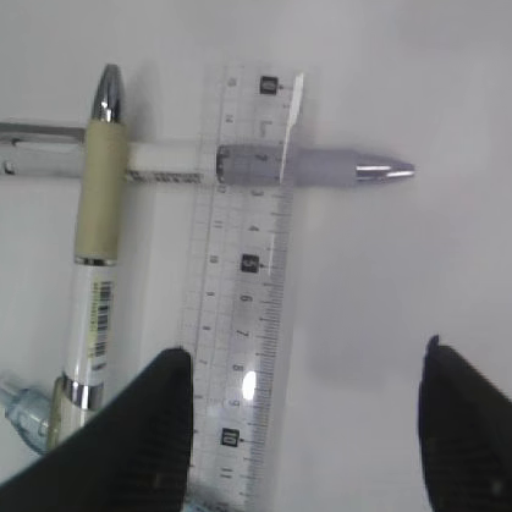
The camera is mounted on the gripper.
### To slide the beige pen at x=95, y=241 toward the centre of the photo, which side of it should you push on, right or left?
Left

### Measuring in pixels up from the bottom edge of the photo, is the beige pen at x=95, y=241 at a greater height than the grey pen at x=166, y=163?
No

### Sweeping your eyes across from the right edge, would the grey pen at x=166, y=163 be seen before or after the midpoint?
After

